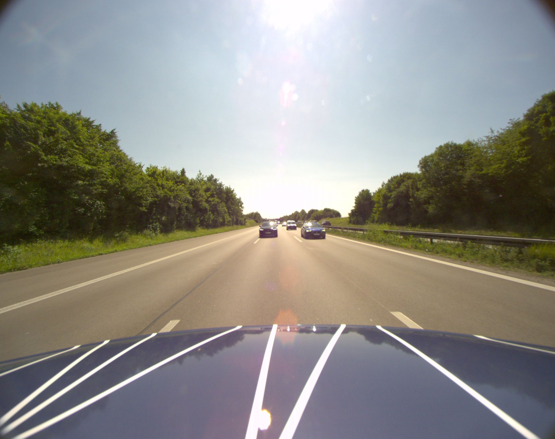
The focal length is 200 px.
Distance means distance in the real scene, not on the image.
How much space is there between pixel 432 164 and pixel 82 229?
159ft

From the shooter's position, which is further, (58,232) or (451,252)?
(58,232)

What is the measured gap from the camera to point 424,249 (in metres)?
9.78

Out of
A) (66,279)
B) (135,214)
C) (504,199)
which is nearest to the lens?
(66,279)

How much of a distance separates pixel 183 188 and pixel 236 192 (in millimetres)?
48566

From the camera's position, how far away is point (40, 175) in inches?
472

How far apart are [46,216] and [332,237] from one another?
20856mm

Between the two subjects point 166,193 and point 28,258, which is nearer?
point 28,258

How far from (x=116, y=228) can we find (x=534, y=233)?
4079cm

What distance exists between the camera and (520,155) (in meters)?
22.7

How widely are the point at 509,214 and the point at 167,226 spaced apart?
144 feet

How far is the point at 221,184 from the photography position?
50.5 meters

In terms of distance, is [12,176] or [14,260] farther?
[12,176]

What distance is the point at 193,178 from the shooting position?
118 feet

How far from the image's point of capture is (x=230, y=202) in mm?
64415

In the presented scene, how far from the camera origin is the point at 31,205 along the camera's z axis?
11.1 metres

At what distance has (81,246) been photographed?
13038 mm

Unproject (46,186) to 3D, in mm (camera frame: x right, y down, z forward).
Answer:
(-14164, -1994, 12196)

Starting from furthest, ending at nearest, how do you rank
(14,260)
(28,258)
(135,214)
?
(135,214), (28,258), (14,260)

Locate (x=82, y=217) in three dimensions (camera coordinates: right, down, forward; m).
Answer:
(-14.55, -0.15, 14.82)

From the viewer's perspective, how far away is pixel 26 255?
10123 millimetres

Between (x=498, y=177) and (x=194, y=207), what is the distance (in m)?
42.4

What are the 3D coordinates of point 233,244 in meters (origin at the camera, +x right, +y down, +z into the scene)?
(-3.52, 1.97, 16.00)
